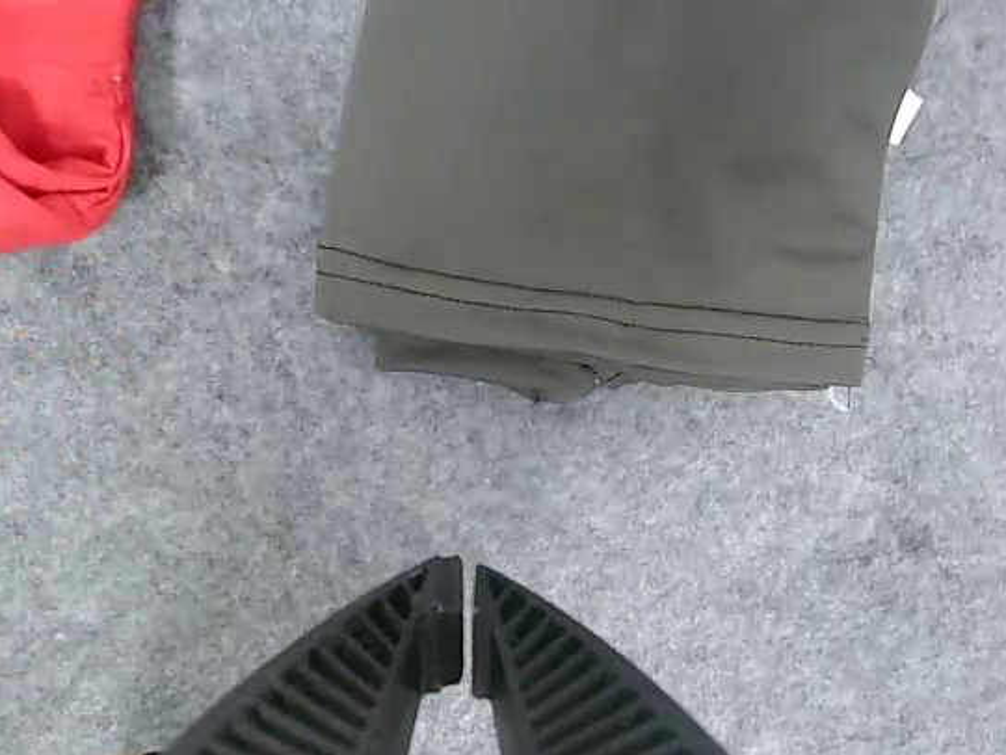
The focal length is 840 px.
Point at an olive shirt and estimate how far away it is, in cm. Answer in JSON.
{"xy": [633, 186], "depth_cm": 23.5}
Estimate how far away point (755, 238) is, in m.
0.235
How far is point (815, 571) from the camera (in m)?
0.295
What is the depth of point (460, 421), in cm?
26.2
